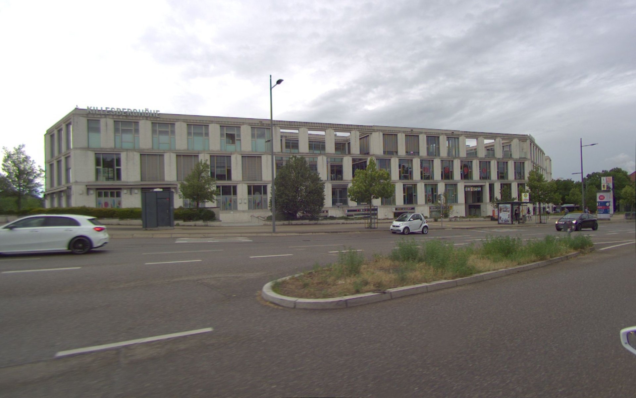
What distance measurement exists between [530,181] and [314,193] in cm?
2630

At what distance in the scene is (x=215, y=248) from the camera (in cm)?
1275

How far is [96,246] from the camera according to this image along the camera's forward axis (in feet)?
39.9

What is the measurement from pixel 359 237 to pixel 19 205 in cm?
2765

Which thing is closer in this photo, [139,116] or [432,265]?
[432,265]

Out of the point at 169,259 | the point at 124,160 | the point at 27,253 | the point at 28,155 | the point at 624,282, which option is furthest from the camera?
the point at 124,160

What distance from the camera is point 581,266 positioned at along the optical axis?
823 centimetres

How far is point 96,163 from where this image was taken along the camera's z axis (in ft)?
132

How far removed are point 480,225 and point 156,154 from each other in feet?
127

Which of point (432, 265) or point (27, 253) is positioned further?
point (27, 253)

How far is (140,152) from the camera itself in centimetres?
4169

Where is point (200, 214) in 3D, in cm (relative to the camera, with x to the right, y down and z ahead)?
(-1129, 117, 3084)

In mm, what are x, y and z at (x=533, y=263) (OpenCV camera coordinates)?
(5420, 1526, 8289)

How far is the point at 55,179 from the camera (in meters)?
44.9

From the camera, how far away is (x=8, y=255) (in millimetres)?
10694

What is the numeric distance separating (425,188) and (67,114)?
52508mm

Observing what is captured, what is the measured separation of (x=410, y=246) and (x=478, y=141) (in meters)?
59.1

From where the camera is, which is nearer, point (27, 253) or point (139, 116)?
point (27, 253)

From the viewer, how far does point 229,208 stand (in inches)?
1764

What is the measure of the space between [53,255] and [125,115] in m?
36.0

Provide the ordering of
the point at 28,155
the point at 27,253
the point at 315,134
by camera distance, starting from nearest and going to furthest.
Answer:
the point at 27,253, the point at 28,155, the point at 315,134

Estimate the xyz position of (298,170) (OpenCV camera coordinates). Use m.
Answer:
(-2.43, -3.27, 36.66)

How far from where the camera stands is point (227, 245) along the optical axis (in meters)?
14.0
